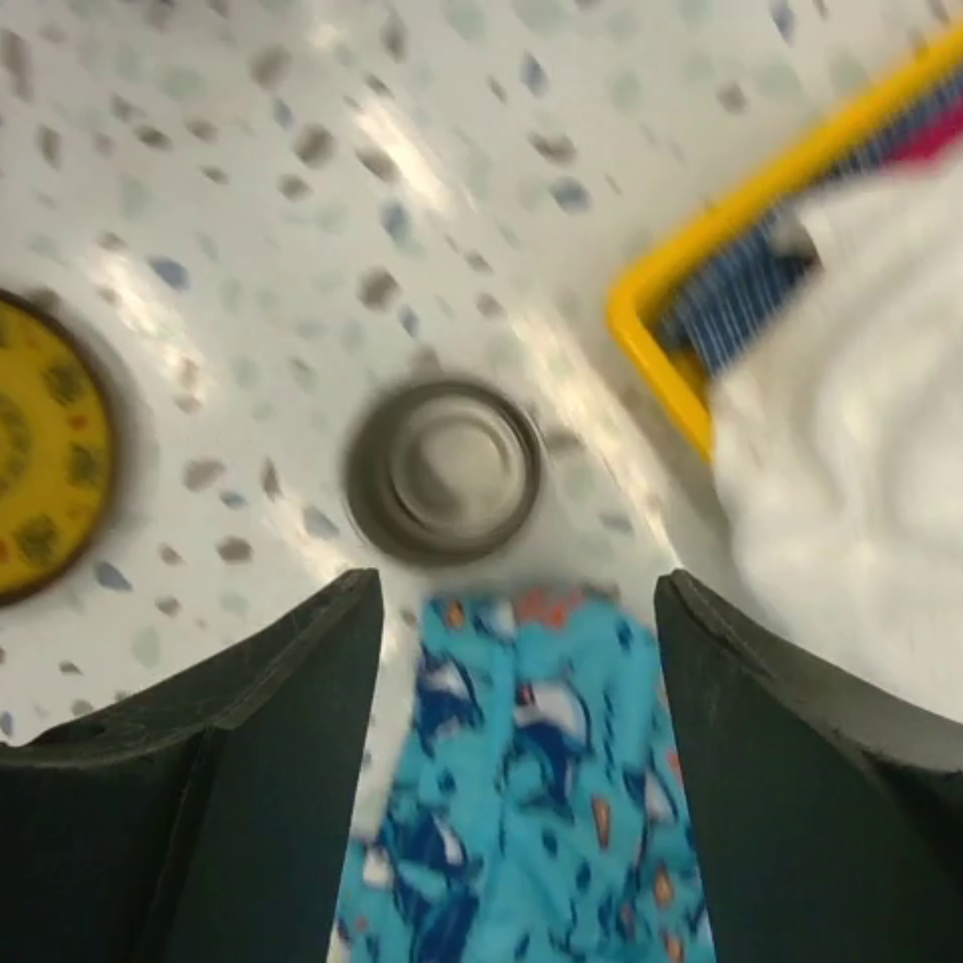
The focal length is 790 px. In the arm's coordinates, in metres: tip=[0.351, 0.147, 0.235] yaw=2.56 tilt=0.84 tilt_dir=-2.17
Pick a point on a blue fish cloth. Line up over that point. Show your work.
Blue fish cloth: pixel (532, 843)
Going straight down, the gripper lands at: (509, 513)
Gap right in the picture ~ 0.010 m
Gap up in the picture ~ -0.145 m
Picture right, in the arm's axes = (cos(yaw), sin(yaw)) = (cos(2.56), sin(2.56)) = (-0.836, 0.549)
Picture up, in the arm's axes = (-sin(yaw), cos(yaw)) = (-0.549, -0.836)
Move = gap right * picture right + gap up * picture up = 0.010 * (-0.836, 0.549) + (-0.145) * (-0.549, -0.836) = (0.071, 0.127) m
Goal = tip + move = (0.351, 0.147) + (0.071, 0.127) = (0.422, 0.274) m
Distance to move = sqrt(0.071**2 + 0.127**2) = 0.145 m
Lined up before moving (within 0.02 m)? 0.145 >= 0.02, so no
